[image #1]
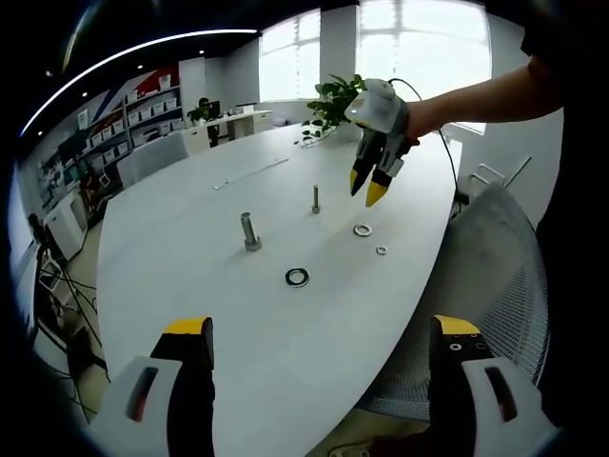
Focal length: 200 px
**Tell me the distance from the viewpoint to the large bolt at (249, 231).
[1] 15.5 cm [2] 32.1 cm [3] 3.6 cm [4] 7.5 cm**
[2]

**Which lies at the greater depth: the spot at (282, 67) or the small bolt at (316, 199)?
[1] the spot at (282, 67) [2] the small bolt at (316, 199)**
[1]

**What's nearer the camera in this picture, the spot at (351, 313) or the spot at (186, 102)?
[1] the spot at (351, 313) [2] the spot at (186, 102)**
[1]

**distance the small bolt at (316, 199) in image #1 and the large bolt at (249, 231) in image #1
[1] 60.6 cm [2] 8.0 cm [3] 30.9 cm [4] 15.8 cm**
[4]

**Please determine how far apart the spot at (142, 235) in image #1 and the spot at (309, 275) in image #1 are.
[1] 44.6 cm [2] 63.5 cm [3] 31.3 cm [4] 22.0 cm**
[1]

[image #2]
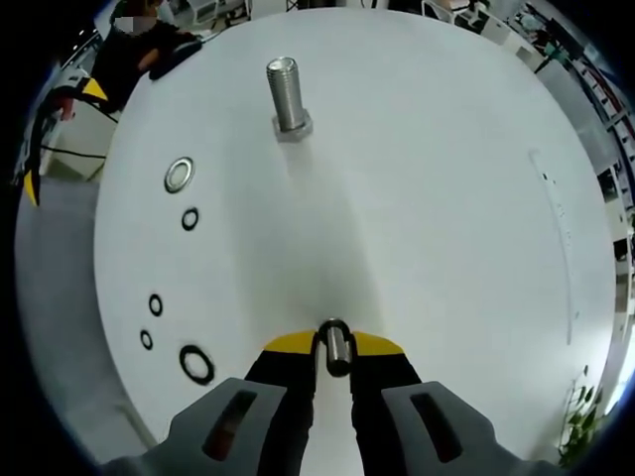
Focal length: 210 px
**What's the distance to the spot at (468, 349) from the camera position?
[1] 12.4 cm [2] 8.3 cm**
[1]

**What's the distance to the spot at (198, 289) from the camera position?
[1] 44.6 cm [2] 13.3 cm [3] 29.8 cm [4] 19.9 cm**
[2]

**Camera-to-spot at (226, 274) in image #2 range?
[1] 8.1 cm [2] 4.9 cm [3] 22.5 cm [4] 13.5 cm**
[4]

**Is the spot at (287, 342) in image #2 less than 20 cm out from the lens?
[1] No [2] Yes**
[2]

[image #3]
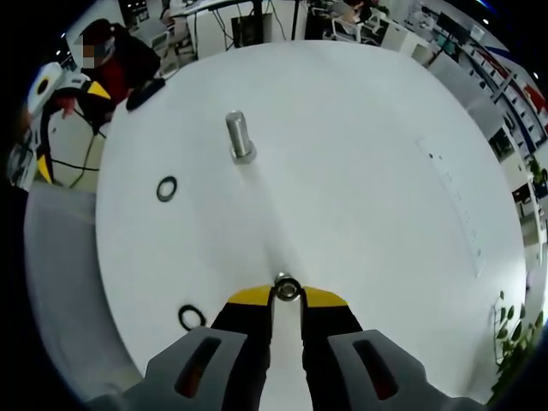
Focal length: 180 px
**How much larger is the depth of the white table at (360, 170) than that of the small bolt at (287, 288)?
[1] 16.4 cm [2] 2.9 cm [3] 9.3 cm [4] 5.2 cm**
[3]

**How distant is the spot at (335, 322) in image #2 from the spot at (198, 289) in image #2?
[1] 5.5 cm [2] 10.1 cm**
[2]

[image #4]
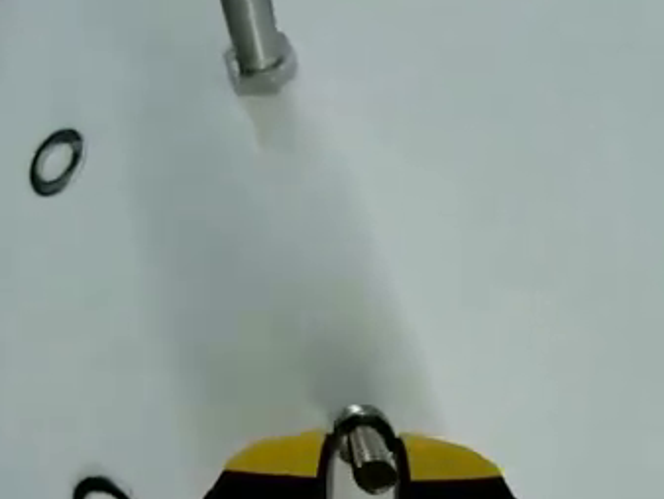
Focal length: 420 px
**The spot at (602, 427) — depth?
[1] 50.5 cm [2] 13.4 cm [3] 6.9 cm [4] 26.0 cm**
[2]

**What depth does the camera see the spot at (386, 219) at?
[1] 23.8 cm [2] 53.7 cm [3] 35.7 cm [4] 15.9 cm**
[4]

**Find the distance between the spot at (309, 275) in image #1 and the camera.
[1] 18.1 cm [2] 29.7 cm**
[2]

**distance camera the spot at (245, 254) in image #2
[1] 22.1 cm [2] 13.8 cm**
[2]

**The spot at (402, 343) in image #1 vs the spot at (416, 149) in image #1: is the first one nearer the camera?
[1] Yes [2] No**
[1]

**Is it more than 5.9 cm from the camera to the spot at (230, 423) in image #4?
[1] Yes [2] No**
[1]

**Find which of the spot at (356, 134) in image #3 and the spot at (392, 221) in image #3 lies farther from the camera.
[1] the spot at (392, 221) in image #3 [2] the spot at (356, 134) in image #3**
[2]

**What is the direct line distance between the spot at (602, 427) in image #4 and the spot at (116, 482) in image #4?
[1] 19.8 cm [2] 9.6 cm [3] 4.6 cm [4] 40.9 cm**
[1]

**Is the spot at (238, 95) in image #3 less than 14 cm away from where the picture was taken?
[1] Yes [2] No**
[2]

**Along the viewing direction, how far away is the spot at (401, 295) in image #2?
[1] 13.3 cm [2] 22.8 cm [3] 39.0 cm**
[1]

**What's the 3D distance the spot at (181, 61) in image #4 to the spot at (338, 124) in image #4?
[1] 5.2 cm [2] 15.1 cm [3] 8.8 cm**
[3]

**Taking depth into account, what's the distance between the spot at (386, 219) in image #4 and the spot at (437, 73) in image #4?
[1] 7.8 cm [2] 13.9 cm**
[1]

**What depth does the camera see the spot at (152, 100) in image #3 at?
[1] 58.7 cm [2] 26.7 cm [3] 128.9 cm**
[2]

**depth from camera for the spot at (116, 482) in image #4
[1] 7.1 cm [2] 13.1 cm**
[2]

